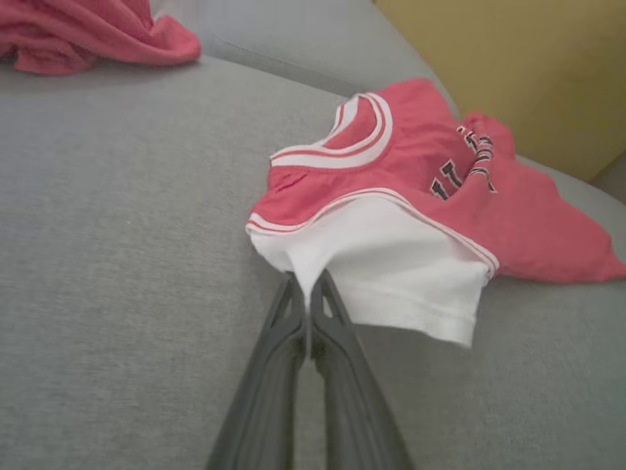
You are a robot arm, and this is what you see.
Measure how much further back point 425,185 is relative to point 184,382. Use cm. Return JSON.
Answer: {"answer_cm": 11.6}
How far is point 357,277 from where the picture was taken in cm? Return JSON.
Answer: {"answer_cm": 13.2}
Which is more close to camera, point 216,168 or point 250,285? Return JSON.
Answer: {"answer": "point 250,285"}
